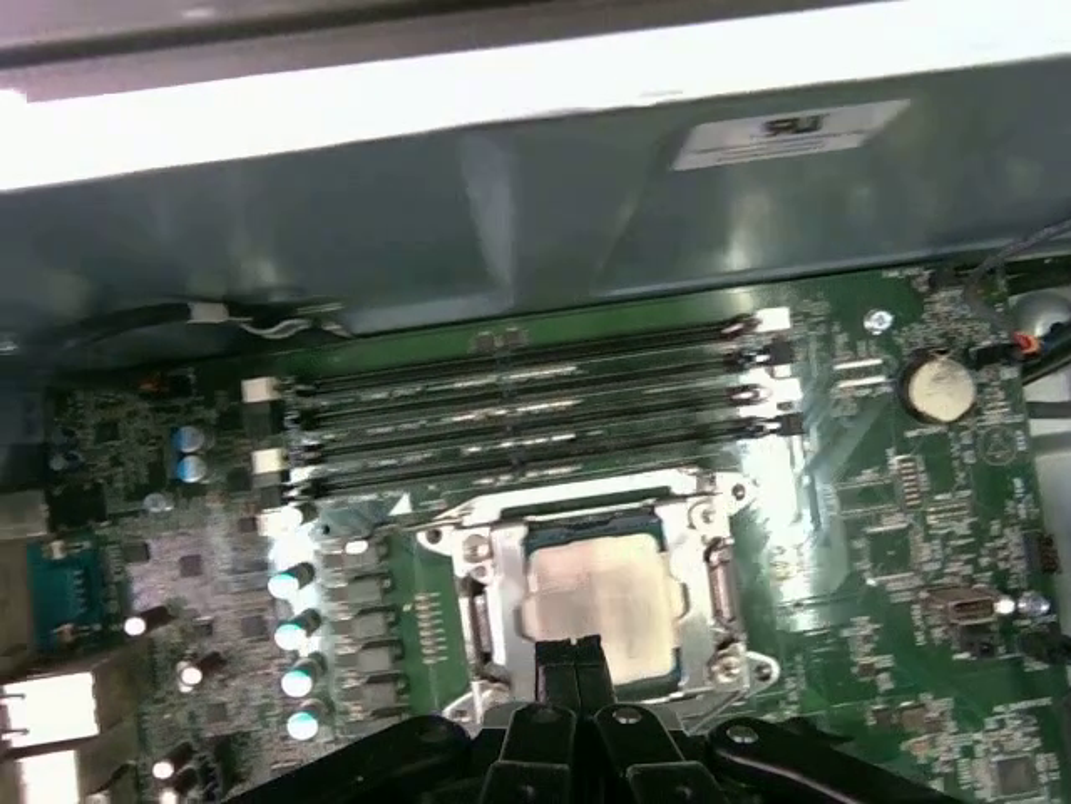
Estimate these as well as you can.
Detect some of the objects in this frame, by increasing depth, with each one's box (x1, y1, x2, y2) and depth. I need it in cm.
cylindrical capacitor: [179, 652, 226, 687], 18.9 cm
cylindrical capacitor: [152, 742, 196, 781], 19.1 cm
cylindrical capacitor: [286, 698, 328, 740], 19.2 cm
cylindrical capacitor: [281, 653, 326, 698], 19.2 cm
cylindrical capacitor: [274, 610, 321, 650], 19.3 cm
cylindrical capacitor: [124, 606, 174, 636], 19.3 cm
cylindrical capacitor: [176, 456, 208, 484], 19.3 cm
cylindrical capacitor: [268, 561, 315, 600], 19.4 cm
cylindrical capacitor: [172, 425, 208, 454], 19.4 cm
silver CPU processor: [417, 467, 780, 729], 19.6 cm
black cable: [964, 218, 1071, 338], 20.0 cm
green motherboard: [32, 266, 1071, 801], 20.6 cm
black cable: [1026, 400, 1071, 419], 22.4 cm

